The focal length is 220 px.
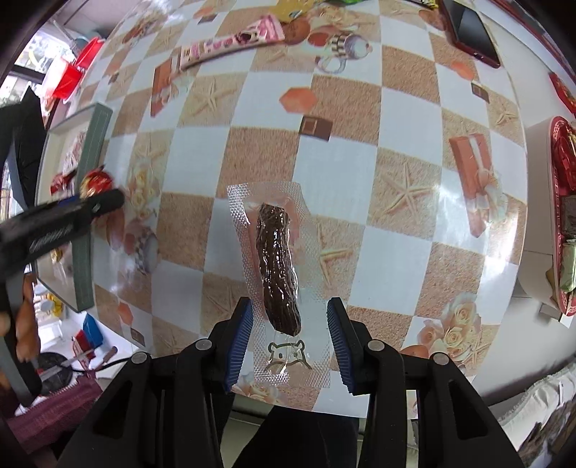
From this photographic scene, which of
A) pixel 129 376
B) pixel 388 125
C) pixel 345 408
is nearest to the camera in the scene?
pixel 129 376

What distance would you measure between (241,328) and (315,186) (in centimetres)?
12.0

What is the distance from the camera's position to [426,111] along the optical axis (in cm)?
14.6

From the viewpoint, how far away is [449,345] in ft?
0.513

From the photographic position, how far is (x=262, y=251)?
0.106 metres

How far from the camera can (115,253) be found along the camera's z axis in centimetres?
20.3

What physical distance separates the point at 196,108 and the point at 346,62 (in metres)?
0.152

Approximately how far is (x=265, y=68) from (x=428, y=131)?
16.1 centimetres

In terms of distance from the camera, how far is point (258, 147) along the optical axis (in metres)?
0.170

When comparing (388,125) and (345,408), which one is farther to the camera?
(345,408)

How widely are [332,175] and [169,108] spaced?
188mm

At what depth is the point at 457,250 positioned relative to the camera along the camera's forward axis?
0.503 ft

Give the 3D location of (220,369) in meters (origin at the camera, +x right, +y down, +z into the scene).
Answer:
(-0.024, 0.043, 0.066)

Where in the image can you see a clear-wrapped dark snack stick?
[275, 263]

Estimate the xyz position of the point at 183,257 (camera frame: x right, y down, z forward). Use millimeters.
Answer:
(-99, 11, 188)

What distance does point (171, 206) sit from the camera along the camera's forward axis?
0.186 m

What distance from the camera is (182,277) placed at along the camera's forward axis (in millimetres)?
190

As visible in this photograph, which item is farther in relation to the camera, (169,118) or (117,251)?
(117,251)
